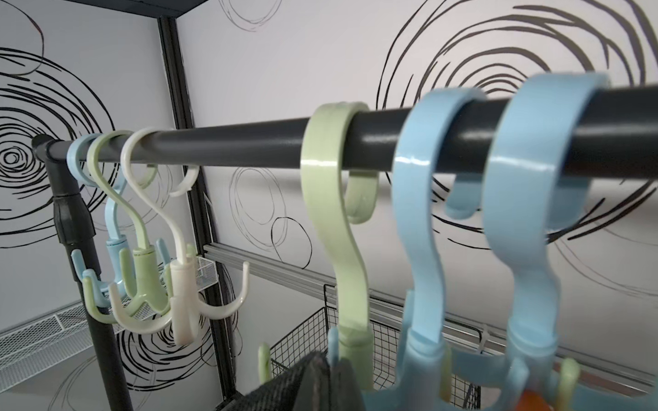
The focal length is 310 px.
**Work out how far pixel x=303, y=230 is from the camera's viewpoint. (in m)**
Approximately 0.617 m.

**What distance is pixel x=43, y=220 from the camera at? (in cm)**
That's 57.6 cm.

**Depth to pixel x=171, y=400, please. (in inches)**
It's about 31.7 in away.

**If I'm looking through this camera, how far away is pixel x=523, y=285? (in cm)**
About 8.2 cm from the camera.

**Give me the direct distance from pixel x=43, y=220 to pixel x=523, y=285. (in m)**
Roughly 0.769 m in a straight line.

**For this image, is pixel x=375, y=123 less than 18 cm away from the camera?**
yes

